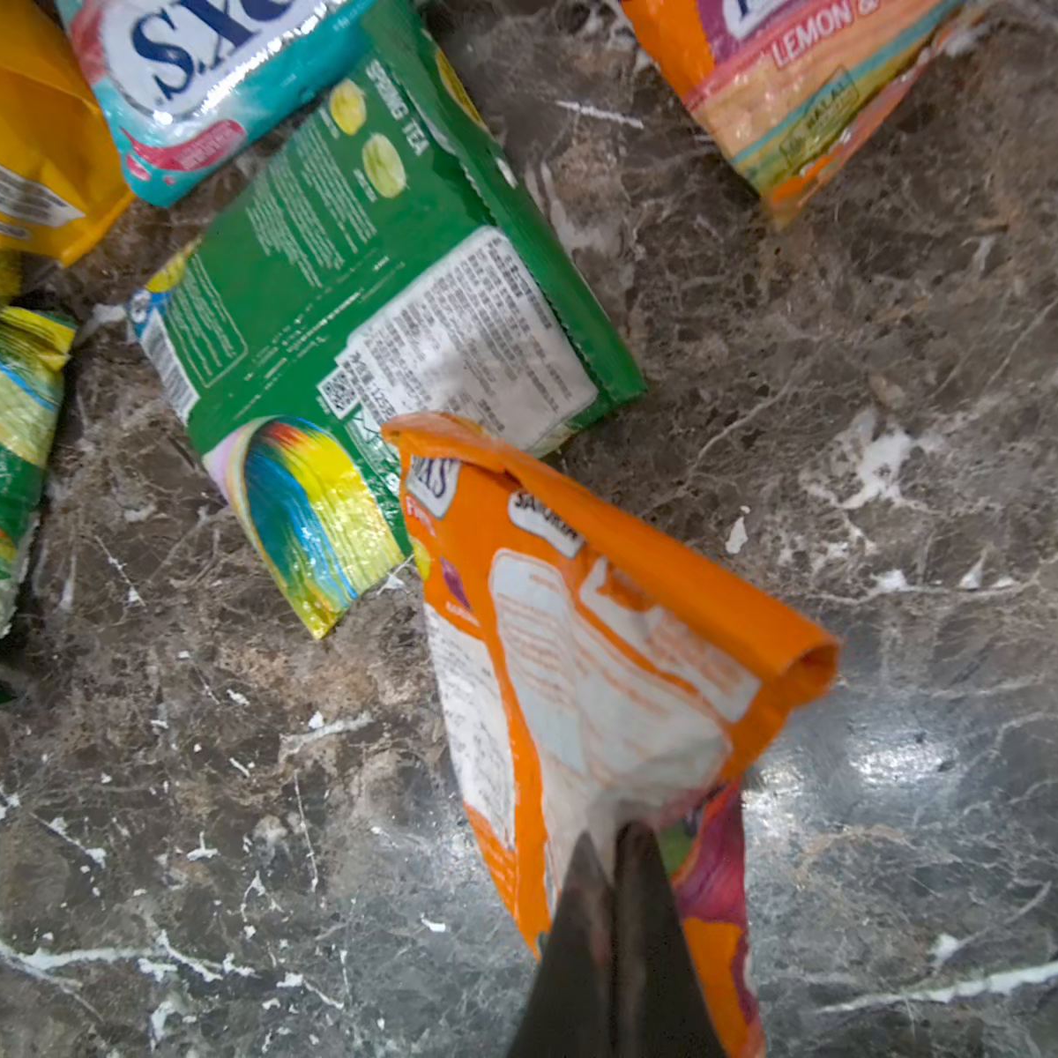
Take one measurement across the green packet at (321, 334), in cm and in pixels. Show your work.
Physical span ≈ 13.5 cm
Edges: (184, 421), (533, 202)
Apparent span = √((533 - 184)² + (421 - 202)²) = 412 px
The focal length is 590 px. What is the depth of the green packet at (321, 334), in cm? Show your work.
Depth = focal length · physical span / apparent span = 590 · 13.5 / 412 = 19.3 cm
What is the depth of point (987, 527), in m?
0.174
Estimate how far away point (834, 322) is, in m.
0.180
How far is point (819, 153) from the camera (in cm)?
14.4
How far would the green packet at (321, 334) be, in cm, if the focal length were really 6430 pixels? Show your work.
Depth = focal length · physical span / apparent span = 6430 · 13.5 / 412 = 210.7 cm
